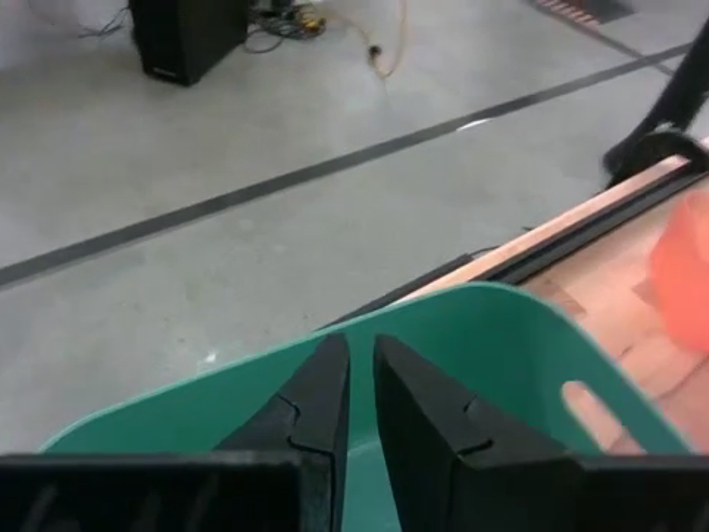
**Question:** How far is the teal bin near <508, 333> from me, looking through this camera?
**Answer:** 0.28 m

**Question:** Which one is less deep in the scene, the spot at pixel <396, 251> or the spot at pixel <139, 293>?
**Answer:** the spot at pixel <139, 293>

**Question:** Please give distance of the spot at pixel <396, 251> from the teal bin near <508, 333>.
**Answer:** 1.33 m

